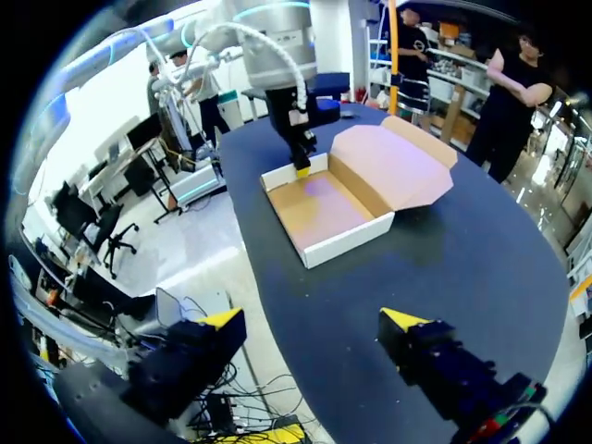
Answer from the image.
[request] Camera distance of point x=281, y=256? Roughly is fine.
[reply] about 278 mm
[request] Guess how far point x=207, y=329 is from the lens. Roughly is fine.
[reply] about 78 mm
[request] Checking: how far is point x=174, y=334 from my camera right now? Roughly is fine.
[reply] about 69 mm
